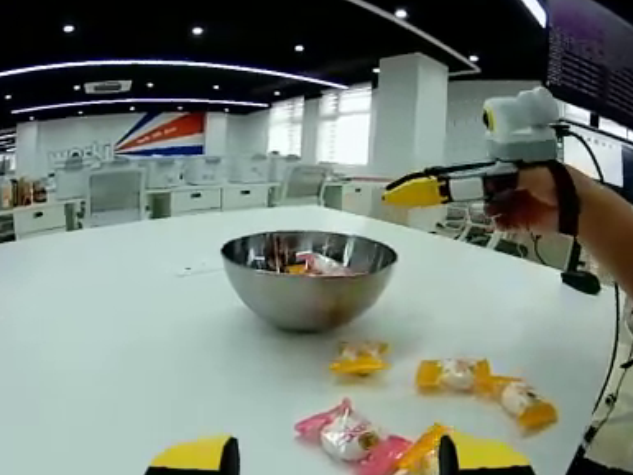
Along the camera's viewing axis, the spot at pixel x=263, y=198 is 279.8 centimetres out.
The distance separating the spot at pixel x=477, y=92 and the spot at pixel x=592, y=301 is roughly 514.2 centimetres.
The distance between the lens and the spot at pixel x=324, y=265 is 44.0 centimetres.
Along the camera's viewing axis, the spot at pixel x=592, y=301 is 48.9 centimetres out.
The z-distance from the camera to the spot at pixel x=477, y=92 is 461.9 centimetres.
